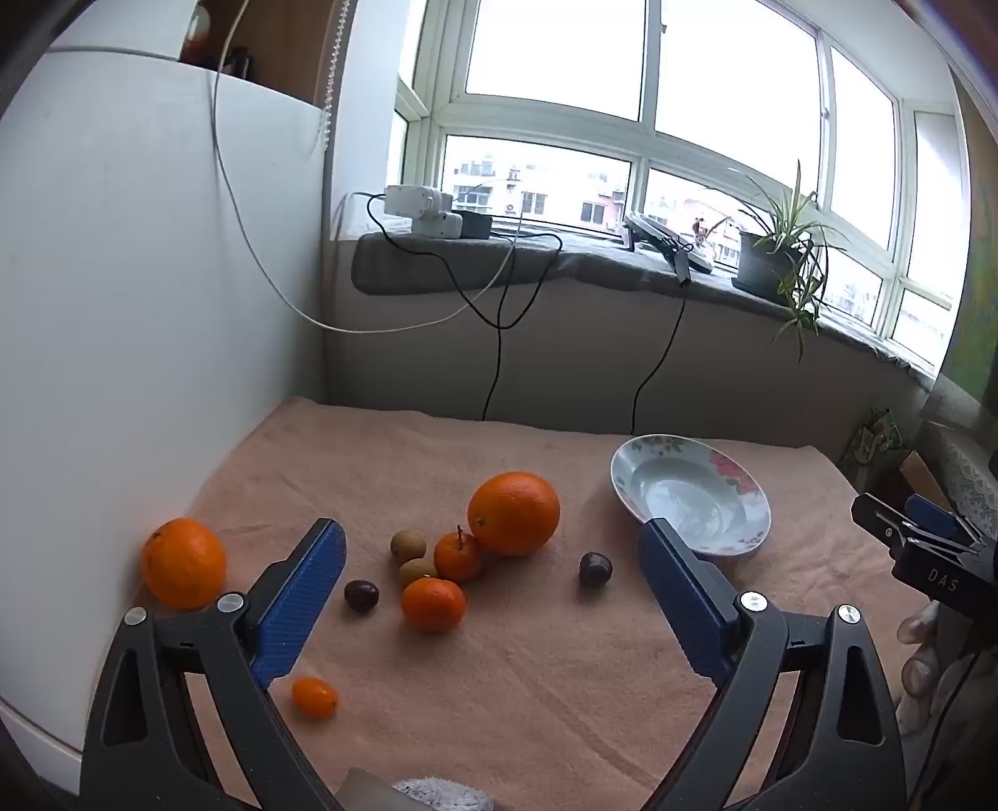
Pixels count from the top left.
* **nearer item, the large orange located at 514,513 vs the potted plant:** large orange
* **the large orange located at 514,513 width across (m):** 0.069
